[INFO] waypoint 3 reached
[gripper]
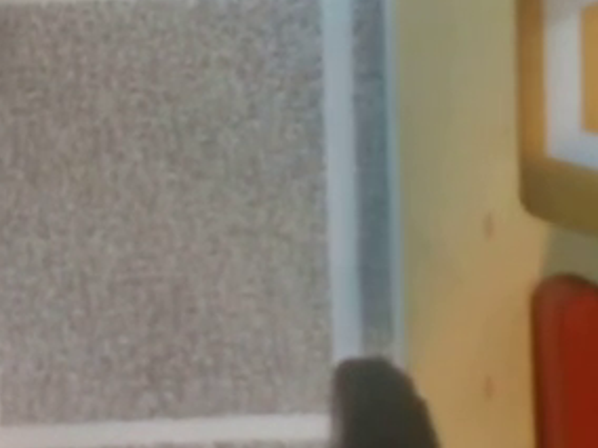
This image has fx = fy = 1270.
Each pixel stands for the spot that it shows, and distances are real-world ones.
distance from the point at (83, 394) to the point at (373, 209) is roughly 1.5 in
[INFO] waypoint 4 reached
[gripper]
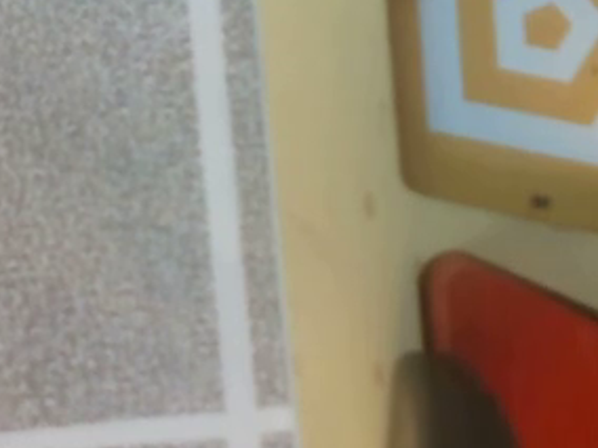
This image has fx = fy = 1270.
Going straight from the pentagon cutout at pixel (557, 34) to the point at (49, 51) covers 2.0 in.
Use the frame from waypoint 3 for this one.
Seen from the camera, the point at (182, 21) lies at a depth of 5.4 in.
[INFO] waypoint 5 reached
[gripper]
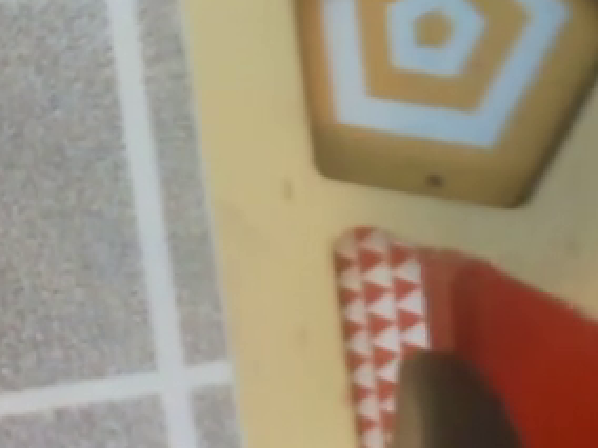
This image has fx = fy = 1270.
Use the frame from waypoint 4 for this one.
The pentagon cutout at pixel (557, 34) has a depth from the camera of 5.2 in.
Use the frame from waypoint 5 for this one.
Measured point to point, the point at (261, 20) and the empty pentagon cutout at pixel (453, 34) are 0.9 in apart.
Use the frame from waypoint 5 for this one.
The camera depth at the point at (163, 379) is 6.0 in.
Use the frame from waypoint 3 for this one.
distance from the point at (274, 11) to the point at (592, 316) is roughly 1.8 in
